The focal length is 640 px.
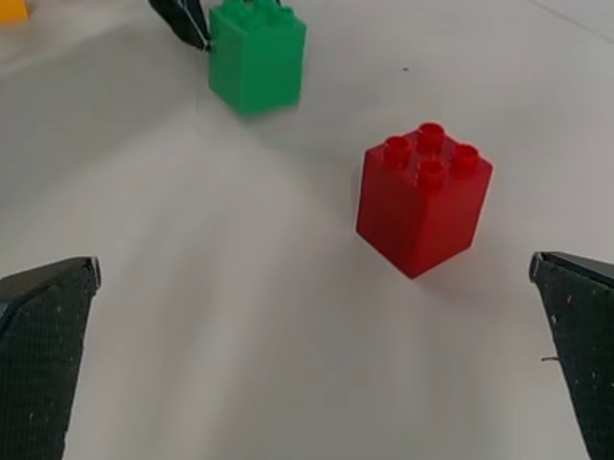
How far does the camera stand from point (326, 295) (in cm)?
21.3

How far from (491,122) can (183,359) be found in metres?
0.183

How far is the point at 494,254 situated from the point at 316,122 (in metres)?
0.104

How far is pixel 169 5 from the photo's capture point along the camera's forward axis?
1.000ft

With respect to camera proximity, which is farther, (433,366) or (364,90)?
(364,90)

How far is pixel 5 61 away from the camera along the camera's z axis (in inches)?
12.63

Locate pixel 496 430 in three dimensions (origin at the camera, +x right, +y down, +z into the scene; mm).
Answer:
(52, 56, 177)

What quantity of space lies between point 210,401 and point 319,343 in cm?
3.8

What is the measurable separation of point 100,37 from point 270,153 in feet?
0.468

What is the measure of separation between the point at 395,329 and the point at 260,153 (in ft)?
0.346

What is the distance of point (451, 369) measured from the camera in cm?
19.3

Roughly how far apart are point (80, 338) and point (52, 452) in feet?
0.061

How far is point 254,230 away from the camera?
235mm

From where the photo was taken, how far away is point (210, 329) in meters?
0.200

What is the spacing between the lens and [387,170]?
20.8cm

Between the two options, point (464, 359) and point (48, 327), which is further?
point (464, 359)

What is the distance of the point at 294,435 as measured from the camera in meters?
0.174

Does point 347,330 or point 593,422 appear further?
point 347,330

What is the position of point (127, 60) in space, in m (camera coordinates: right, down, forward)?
(-0.094, -0.089, 0.327)

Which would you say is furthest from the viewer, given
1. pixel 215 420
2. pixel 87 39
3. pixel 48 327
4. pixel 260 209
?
pixel 87 39

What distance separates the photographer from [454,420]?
17.9cm

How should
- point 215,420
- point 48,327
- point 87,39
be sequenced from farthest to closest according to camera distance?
1. point 87,39
2. point 215,420
3. point 48,327

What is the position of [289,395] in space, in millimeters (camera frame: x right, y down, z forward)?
(-5, 48, 183)
